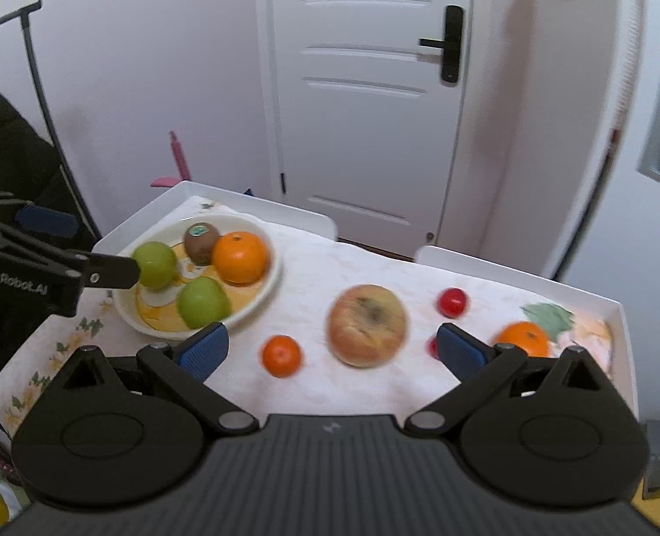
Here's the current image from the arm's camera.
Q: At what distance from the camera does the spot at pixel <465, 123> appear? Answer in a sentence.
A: I'd say 98.9 centimeters.
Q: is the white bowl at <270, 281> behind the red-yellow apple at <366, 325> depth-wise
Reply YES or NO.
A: YES
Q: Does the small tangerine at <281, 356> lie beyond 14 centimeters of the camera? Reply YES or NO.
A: YES
